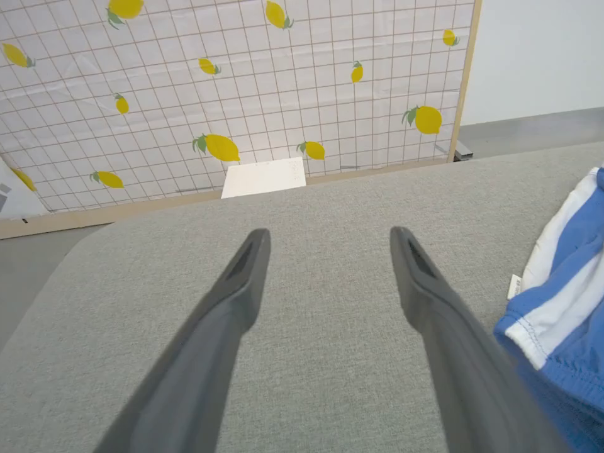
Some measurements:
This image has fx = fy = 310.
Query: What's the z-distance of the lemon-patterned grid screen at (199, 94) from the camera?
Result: 0.752m
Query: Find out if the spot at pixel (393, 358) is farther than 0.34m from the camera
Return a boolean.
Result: False
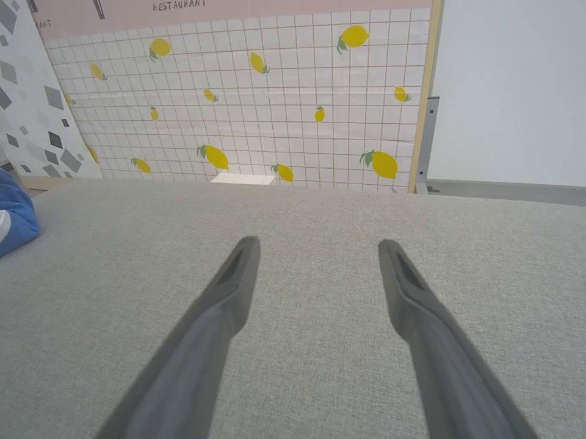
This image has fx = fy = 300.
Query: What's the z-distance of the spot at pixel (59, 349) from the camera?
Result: 0.277m
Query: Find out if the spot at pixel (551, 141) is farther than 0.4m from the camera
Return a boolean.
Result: True
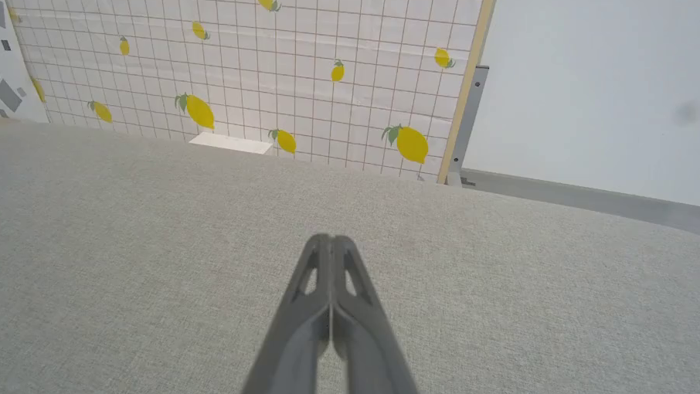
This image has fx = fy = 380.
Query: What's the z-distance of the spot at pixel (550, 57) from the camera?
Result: 0.993m
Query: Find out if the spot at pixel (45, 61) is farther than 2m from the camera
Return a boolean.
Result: False
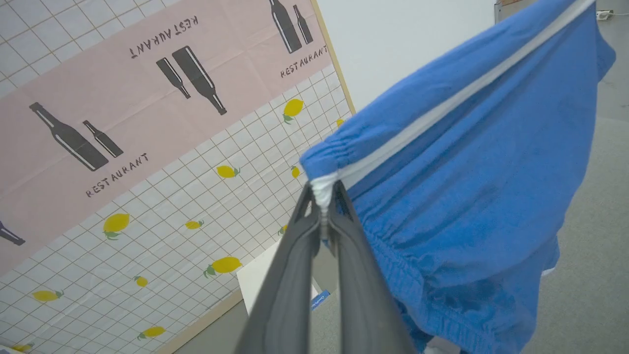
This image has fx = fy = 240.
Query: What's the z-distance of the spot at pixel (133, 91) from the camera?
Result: 0.545m
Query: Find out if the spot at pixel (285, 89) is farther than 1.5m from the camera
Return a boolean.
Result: False
